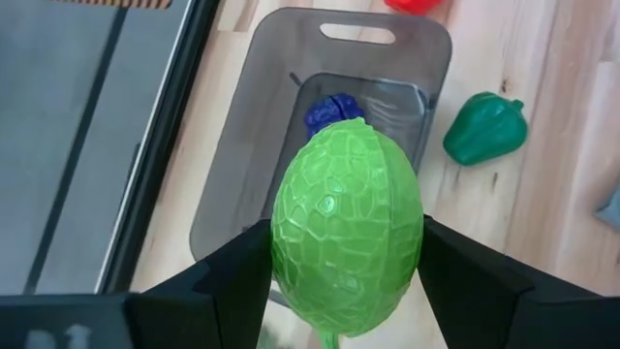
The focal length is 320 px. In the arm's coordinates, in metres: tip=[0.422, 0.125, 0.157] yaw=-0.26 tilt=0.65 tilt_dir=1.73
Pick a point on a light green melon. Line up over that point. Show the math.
Light green melon: pixel (346, 225)
Where the gripper would land: (342, 232)
Gap right in the image ≈ 0.007 m
Gap up in the image ≈ 0.000 m
Image right, in the arm's axes = (cos(yaw), sin(yaw)) = (cos(-0.26), sin(-0.26)) = (0.966, -0.257)
Image up, in the arm's axes = (-sin(yaw), cos(yaw)) = (0.257, 0.966)
Move = gap right * image right + gap up * image up = 0.007 * (0.966, -0.257) + 0.000 * (0.257, 0.966) = (0.007, -0.002) m
New position = tip + move = (0.422, 0.125) + (0.007, -0.002) = (0.429, 0.123) m
Length of the move = sqrt(0.007^2 + (-0.002)^2) = 0.007 m
Lined up before the move (within 0.02 m)? 0.007 < 0.02, so yes
